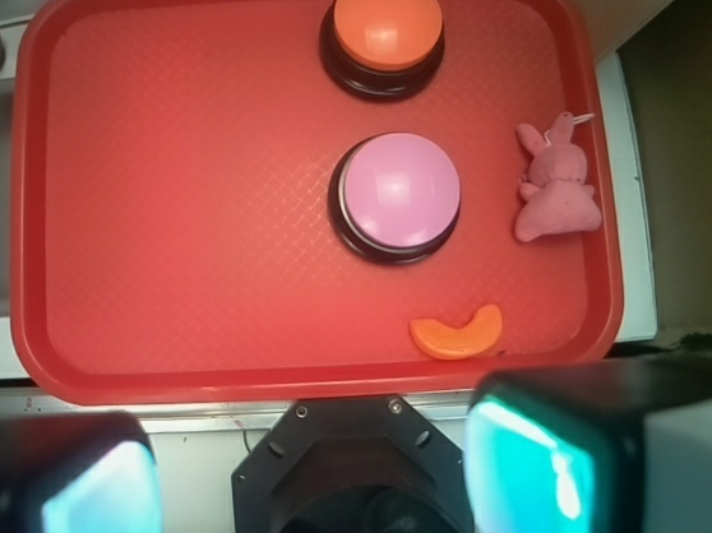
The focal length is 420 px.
Input: Give me the depth of the lilac-pink button seen at 396,193. Give it in inches. Round it.
Output: I'd estimate 10 in.
Input: Estimate depth: the small orange crescent seen at 458,332. Give it in inches. Round it.
Output: Roughly 11 in from the viewpoint.
Input: how far is the pink plush toy seen at 556,185 from the lilac-pink button seen at 396,193 in real life
Give it in inches. Round it.
Output: Approximately 4 in.
